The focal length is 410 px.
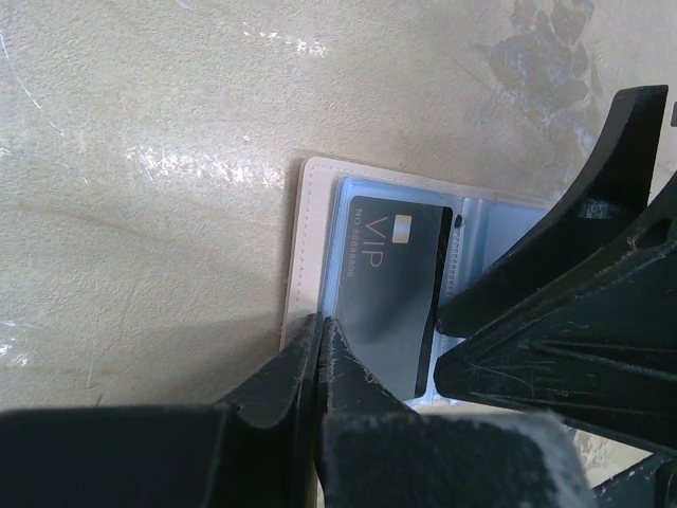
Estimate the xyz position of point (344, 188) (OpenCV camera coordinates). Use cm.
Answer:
(0.0, -2.5, 14.9)

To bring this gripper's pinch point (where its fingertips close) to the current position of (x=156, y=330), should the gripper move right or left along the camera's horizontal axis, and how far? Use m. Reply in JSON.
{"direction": "left", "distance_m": 0.051}

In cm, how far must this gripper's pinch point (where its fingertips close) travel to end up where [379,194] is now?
5.3

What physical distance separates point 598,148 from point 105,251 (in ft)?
0.584

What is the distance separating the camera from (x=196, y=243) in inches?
5.15

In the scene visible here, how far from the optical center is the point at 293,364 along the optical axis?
0.097 m

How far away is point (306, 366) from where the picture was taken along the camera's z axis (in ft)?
0.314

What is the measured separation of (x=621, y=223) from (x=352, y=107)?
11.1 cm

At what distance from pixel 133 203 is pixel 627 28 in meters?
0.289

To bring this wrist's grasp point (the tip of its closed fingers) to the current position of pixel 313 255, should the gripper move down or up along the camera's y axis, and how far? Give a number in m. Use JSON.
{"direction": "up", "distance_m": 0.025}

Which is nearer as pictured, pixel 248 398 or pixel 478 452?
pixel 478 452

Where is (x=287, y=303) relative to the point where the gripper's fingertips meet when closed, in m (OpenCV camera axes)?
(-0.013, -0.008, 0.001)

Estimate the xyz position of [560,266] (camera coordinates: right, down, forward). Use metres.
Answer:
(0.085, 0.003, 0.163)

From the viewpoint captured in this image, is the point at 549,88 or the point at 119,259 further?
the point at 549,88

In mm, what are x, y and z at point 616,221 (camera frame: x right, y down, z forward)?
(103, -14, 155)

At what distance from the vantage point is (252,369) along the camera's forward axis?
0.480ft

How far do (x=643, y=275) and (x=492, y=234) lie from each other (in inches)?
3.38

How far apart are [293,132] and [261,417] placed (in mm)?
103

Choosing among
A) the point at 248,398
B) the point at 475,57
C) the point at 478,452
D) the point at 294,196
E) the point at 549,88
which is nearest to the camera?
the point at 478,452

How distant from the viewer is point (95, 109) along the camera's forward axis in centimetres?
11.2

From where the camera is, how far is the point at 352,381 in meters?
0.087

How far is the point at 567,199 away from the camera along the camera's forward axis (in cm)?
16.1

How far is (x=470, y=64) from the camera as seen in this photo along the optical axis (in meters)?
0.181

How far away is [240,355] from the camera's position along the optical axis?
143 millimetres

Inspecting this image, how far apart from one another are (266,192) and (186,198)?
2.6cm

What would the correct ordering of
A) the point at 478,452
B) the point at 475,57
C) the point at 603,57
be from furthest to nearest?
the point at 603,57 > the point at 475,57 > the point at 478,452

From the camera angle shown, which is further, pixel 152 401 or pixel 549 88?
pixel 549 88
